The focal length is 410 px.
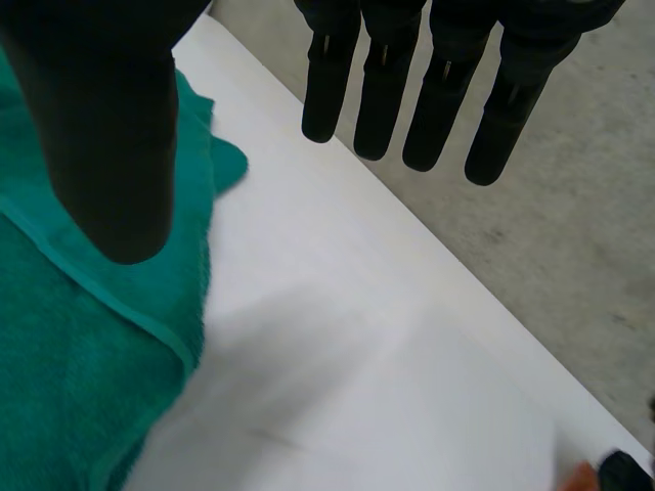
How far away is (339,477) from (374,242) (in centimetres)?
31.3

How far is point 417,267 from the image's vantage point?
552 mm

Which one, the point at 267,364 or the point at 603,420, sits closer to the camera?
the point at 267,364

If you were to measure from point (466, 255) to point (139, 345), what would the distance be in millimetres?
558

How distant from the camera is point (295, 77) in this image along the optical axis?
2.654 ft

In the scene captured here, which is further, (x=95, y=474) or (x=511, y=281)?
(x=511, y=281)

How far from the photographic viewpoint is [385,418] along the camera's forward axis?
32.4cm

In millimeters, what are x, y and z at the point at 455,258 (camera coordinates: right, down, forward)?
(221, 27, 674)

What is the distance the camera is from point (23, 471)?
174 mm

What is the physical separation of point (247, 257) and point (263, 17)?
0.671 meters

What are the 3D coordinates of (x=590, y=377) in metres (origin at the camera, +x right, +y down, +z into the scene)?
(0.402, 0.205, 0.603)

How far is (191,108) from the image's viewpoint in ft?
1.523

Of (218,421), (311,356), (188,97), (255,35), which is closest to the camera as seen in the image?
(218,421)

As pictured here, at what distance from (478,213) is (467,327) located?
22.2 cm

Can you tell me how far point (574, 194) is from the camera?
0.573 m

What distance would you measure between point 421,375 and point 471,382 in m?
0.079

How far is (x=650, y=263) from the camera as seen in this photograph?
54.0 cm

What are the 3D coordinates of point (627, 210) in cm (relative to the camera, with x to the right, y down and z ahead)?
(41.3, -4.3, 54.3)

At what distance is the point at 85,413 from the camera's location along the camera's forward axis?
0.660ft

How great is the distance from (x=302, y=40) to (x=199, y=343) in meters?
0.698

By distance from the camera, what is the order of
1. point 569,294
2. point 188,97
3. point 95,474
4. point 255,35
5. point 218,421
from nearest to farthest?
point 95,474 → point 218,421 → point 188,97 → point 569,294 → point 255,35

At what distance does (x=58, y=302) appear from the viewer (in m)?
0.233

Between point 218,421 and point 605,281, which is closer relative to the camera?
point 218,421
